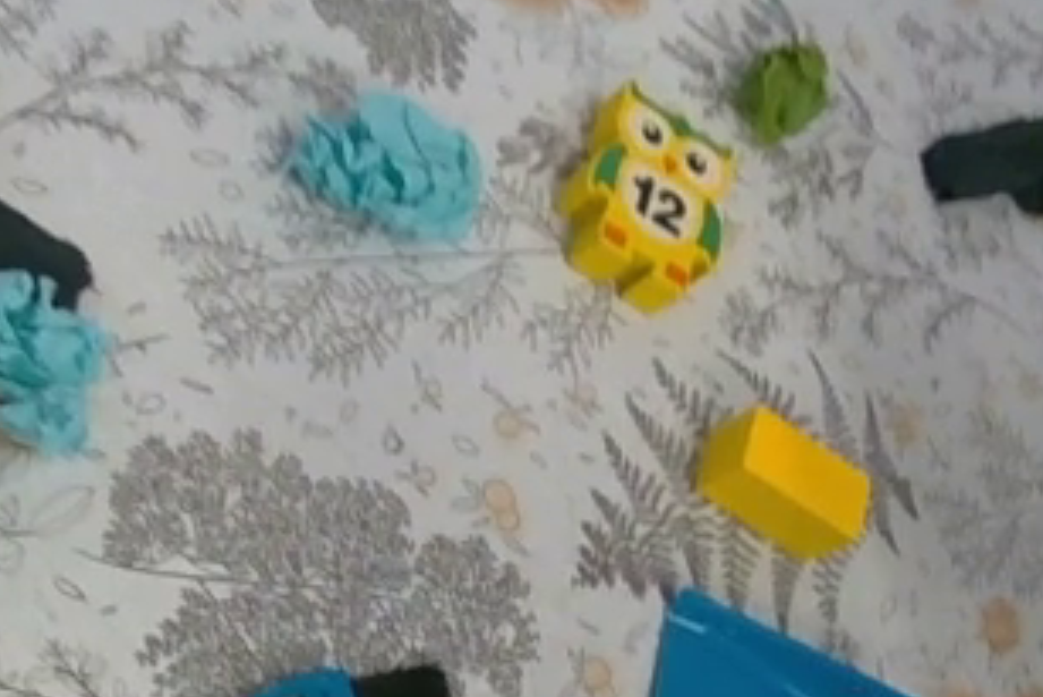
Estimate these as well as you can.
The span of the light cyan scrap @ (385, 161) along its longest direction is 6.1 cm.
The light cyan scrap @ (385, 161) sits 43.4 cm from the camera.
